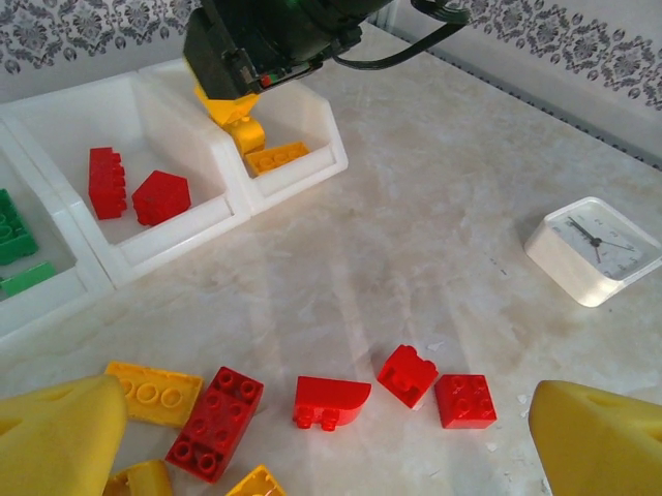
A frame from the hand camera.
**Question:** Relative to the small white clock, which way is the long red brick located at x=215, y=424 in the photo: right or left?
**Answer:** left

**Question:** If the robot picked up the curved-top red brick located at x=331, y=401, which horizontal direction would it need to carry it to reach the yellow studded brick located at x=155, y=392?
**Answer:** left

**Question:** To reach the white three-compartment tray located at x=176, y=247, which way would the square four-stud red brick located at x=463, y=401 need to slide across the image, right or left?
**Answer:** left

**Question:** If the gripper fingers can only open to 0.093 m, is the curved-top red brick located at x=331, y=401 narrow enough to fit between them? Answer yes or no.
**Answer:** yes

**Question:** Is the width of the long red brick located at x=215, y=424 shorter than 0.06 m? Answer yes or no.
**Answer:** yes

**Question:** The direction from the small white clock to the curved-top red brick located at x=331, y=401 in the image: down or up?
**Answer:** down

